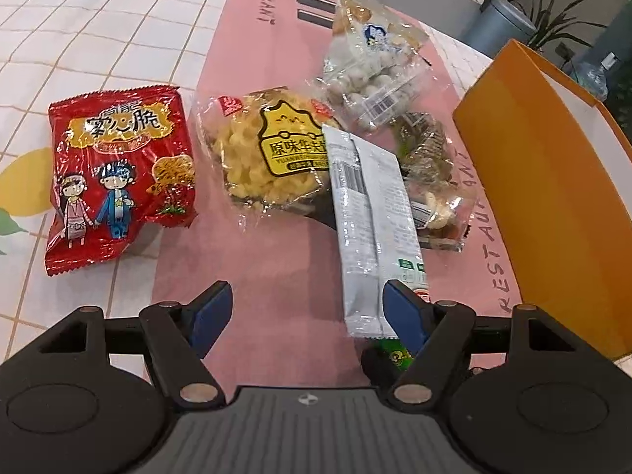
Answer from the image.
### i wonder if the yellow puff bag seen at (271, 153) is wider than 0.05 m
Yes.

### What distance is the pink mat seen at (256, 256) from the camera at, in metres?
About 0.196 m.

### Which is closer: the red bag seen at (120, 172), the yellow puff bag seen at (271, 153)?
That's the red bag.

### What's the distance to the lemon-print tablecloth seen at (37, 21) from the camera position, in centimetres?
I'd estimate 23.4 cm.

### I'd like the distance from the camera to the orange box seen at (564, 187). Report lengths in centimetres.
Somewhere near 22.5 cm.

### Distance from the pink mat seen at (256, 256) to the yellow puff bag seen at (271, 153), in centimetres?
About 5.7 cm apart.

